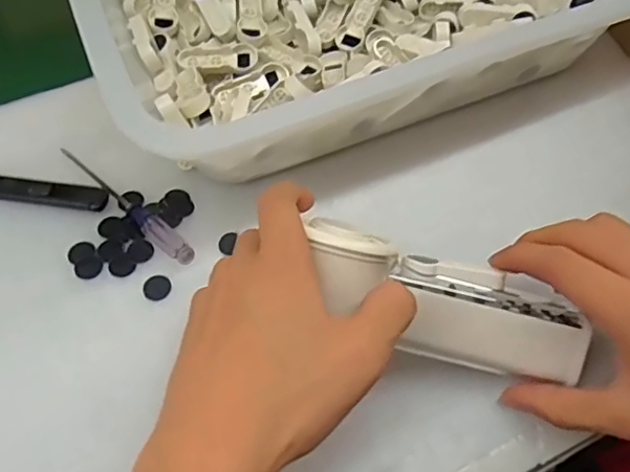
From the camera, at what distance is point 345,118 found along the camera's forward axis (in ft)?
1.138

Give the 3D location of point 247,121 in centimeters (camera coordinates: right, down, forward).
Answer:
(-3.6, -6.2, 32.3)

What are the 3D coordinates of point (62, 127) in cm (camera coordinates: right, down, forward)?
(-16.4, -7.1, 38.9)

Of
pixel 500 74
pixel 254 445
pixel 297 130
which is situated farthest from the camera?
pixel 500 74

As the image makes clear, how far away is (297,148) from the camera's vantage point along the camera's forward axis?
35.4 centimetres

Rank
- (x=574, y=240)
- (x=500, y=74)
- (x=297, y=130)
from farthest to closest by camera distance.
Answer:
(x=500, y=74) > (x=297, y=130) > (x=574, y=240)

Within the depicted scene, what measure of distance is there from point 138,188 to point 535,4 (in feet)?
0.922

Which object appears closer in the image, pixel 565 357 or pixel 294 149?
pixel 565 357

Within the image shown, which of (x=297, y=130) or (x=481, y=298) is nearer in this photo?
(x=481, y=298)

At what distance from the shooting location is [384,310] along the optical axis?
0.242m

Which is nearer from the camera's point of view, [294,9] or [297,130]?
[297,130]

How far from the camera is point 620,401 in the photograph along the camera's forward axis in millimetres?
256

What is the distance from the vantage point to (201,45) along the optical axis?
1.259 feet

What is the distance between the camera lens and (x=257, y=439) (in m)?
0.214

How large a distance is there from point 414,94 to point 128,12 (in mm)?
198

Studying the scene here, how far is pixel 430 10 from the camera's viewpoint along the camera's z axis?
1.291 ft

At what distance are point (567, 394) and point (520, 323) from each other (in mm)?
36

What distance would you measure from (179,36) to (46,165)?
12.1 centimetres

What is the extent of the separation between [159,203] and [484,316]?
0.197m

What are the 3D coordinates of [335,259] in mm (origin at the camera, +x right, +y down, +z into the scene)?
(9, 10, 267)

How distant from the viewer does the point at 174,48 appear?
39.5 cm

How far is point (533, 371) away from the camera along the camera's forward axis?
29.2 centimetres

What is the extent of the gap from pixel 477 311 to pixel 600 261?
0.195ft
